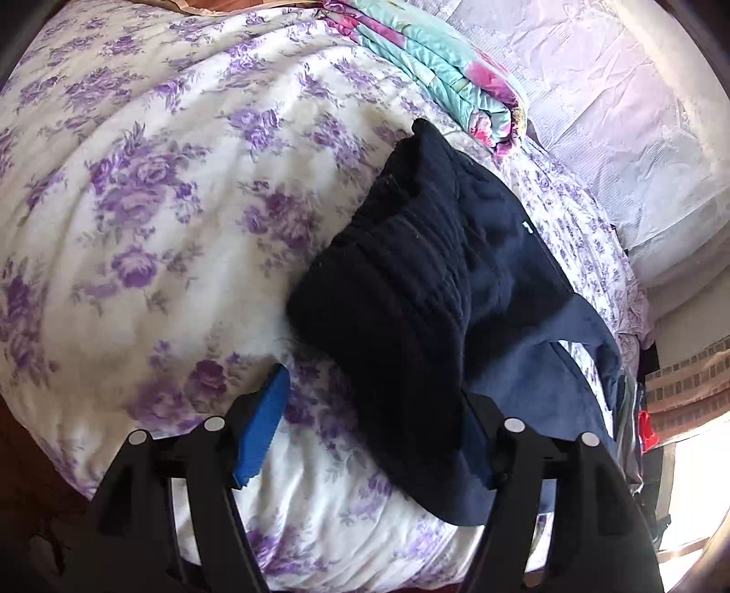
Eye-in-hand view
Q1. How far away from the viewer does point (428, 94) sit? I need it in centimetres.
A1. 35.9 cm.

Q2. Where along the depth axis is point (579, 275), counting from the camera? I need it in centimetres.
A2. 50.6 cm.

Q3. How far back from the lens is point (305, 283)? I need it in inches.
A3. 4.7 in.

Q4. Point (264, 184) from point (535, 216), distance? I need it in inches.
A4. 19.1 in.

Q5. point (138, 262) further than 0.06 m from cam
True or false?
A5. True.

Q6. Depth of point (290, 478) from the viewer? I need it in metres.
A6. 0.096 m.

